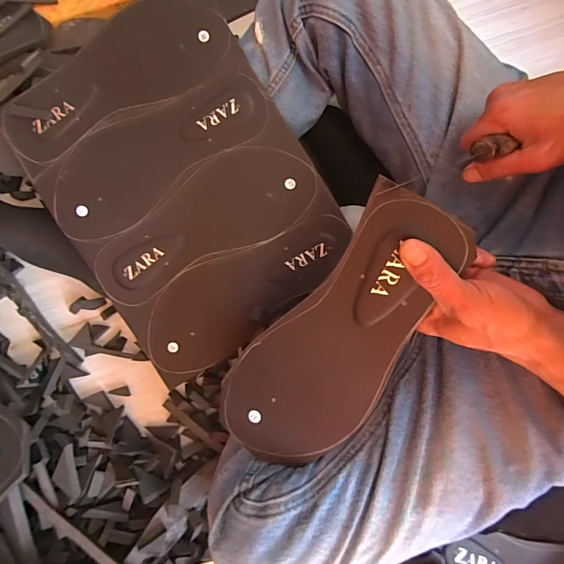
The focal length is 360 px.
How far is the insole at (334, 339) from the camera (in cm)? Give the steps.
Opposite edges: (441, 210), (252, 453)
Physical span ≈ 24.0 cm
Span in pixels = sqrt((441 - 252)^2 + (453 - 210)^2) = 308 px
Depth = focal length * physical span / span in pixels = 360 * 24.0 / 308 = 28.1 cm
